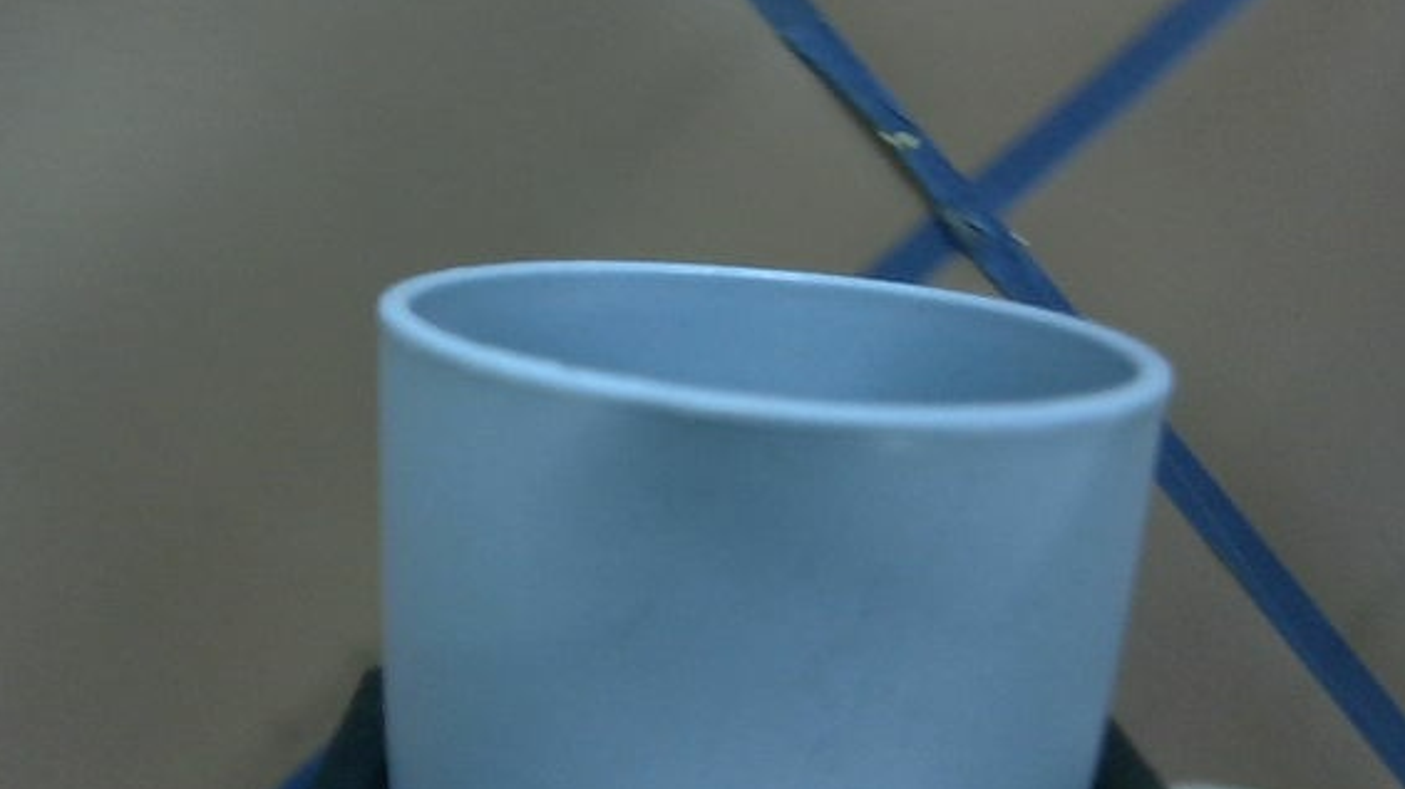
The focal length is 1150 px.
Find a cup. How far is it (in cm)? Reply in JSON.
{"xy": [760, 554], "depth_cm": 10.0}
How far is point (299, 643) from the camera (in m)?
0.219
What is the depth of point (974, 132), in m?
0.237
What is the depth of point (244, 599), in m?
0.218
